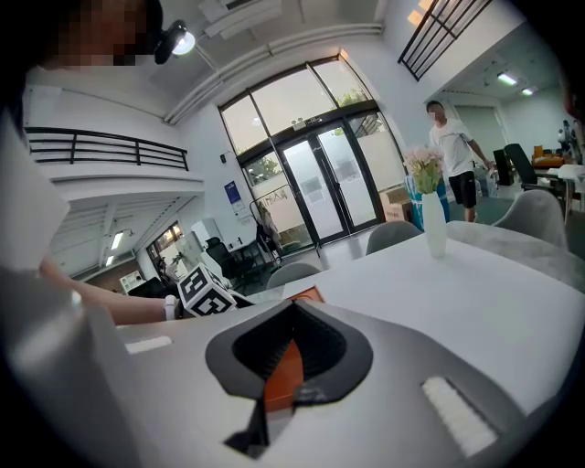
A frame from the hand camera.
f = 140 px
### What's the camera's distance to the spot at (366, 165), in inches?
98.6 inches

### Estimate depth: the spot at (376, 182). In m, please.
2.568 meters

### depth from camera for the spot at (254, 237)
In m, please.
2.943 meters

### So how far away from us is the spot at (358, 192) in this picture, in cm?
268.8 centimeters

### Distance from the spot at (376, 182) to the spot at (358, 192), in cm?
43.8 centimeters

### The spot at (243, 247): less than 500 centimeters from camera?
Yes

